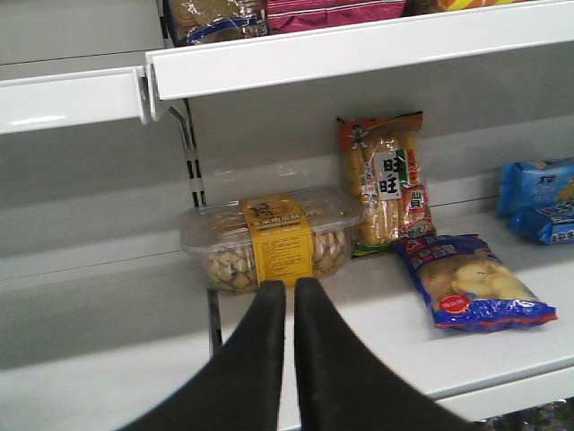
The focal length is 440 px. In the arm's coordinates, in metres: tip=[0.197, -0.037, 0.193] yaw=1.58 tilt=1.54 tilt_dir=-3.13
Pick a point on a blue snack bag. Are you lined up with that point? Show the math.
Blue snack bag: at (471, 283)
Where the gripper would land, going straight down: (286, 314)
Offset right in the image ~ 0.183 m
Offset up in the image ~ 0.312 m
Image right, in the arm's axes = (cos(yaw), sin(yaw)) = (cos(1.58), sin(1.58)) = (-0.009, 1.000)
Image up, in the arm's axes = (-sin(yaw), cos(yaw)) = (-1.000, -0.009)
Move = offset right * image right + offset up * image up = 0.183 * (-0.009, 1.000) + 0.312 * (-1.000, -0.009) = (-0.314, 0.180) m
Target = tip + move = (0.197, -0.037) + (-0.314, 0.180) = (-0.117, 0.143) m
Distance to move = sqrt((-0.314)**2 + 0.180**2) = 0.362 m
Lined up (within 0.02 m)? 0.362 >= 0.02, so no
